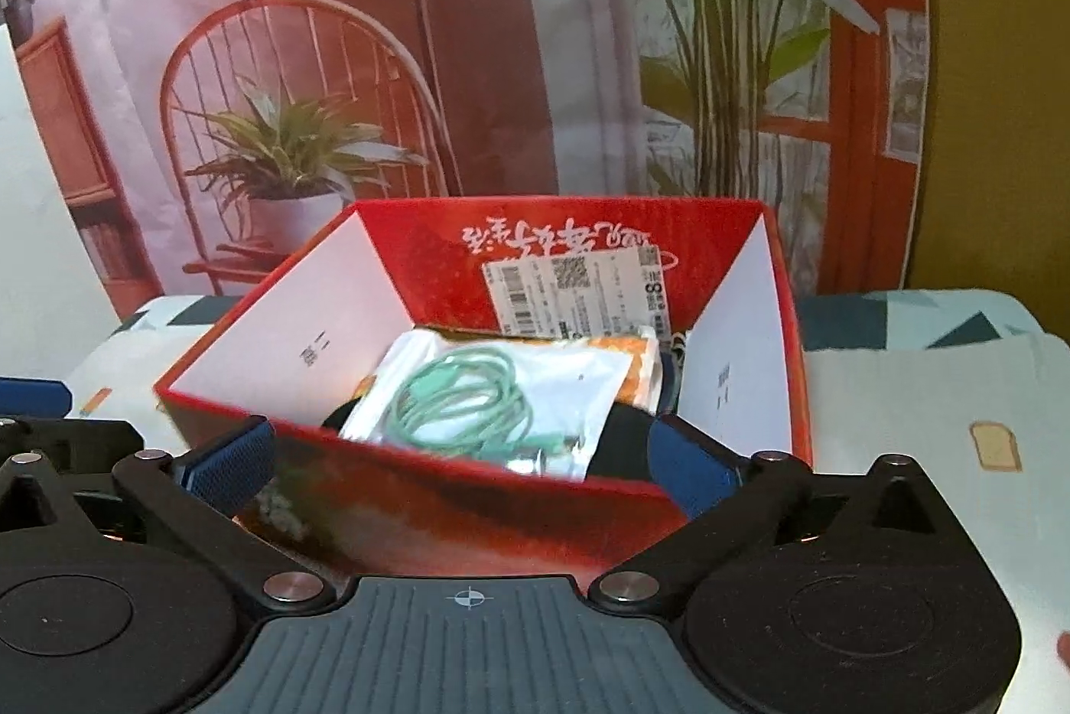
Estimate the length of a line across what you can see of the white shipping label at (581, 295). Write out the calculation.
Actual span ≈ 13.3 cm
Edges: (492, 304), (664, 287)
Apparent span = √((664 − 492)² + (304 − 287)²) = 173 px
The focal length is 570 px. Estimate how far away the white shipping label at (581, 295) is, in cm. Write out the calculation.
Distance = focal length × actual span / apparent span = 570 × 13.3 / 173 = 43.8 cm
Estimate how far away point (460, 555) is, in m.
0.235
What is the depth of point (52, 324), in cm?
105.1
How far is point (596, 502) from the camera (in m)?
0.180
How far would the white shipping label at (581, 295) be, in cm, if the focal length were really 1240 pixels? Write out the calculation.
Distance = focal length × actual span / apparent span = 1240 × 13.3 / 173 = 95.3 cm
